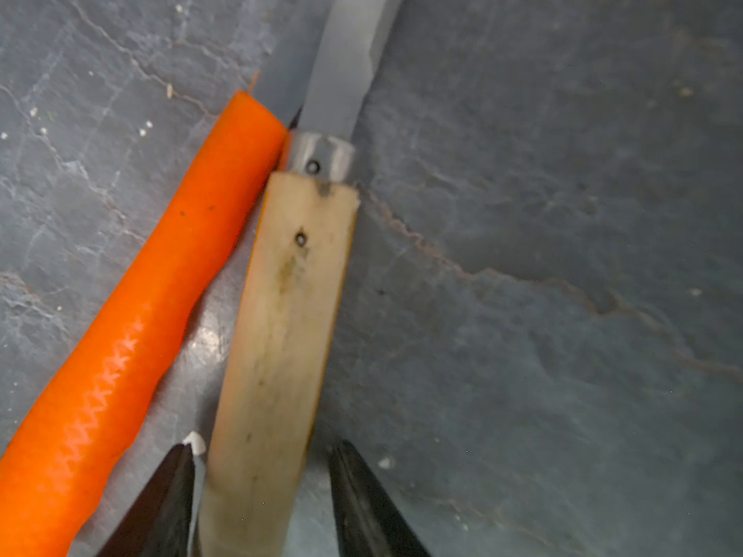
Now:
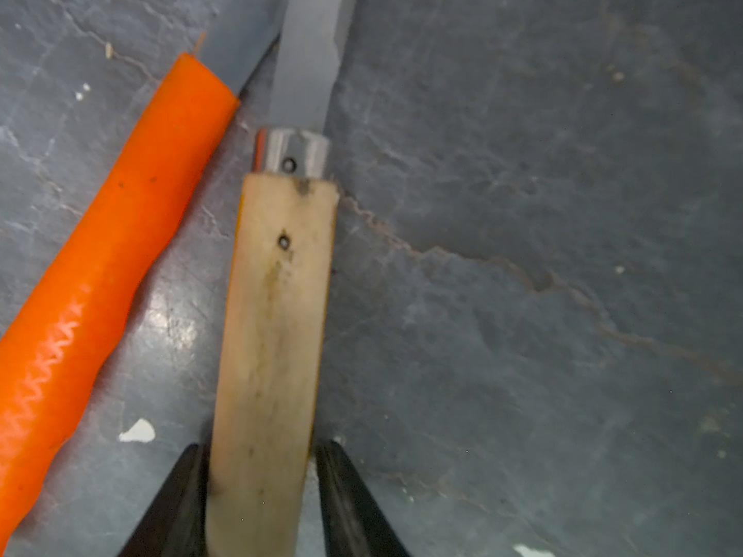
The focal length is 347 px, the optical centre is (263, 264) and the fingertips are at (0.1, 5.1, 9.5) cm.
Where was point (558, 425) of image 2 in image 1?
[629, 457]
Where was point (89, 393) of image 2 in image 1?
[147, 406]
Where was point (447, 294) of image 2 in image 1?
[500, 317]
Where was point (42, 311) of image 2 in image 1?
[108, 328]
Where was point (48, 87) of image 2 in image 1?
[116, 125]
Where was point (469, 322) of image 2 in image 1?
[525, 346]
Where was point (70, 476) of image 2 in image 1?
[126, 484]
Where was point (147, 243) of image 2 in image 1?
[204, 266]
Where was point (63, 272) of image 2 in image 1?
[127, 293]
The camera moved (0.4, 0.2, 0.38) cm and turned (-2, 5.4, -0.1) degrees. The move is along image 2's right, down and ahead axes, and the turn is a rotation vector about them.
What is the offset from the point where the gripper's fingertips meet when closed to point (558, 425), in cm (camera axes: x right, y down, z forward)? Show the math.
Match in image 1: (629, 457)
Lens distortion: small
With the camera's turn undone = (629, 457) rotated by (2, -5.4, 0.1) degrees = (560, 426)
Shift in x = 560 − 558 = 2 px, too small to triangulate
Depth by eye ≈ 8.9 cm
Right of the camera ≈ 7.6 cm
Down from the camera ≈ 3.9 cm
From the fingertips = (right, down, depth) − fingertips = (7.6, 3.9, 8.9) − (0.1, 5.1, 9.5) = (7.5, -1.2, -0.6) cm
Is that point where the fingertips would close? no
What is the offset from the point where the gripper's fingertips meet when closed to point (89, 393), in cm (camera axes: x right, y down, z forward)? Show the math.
Match in image 1: (147, 406)
Lens distortion: small
With the camera's turn undone = (147, 406) rotated by (2, -5.4, 0.1) degrees = (111, 397)
Shift in x = 111 − 89 = 22 px
Pixels from centre = 111 − 263 = -152 px
Depth = (focal length × move right − pixels from centre × move ahead) ÷ shift = (347 × 0.4 − (-152) × 0.38) ÷ 22 = (138.8 − (-57.76)) ÷ 22 = 196.56 ÷ 22 = 8.9 cm
Right of the camera ≈ -4.5 cm
Down from the camera ≈ 3.1 cm
From the fingertips = (right, down, depth) − fingertips = (-4.5, 3.1, 8.9) − (0.1, 5.1, 9.5) = (-4.6, -2.0, -0.6) cm
Is that point where the fingertips would close? no
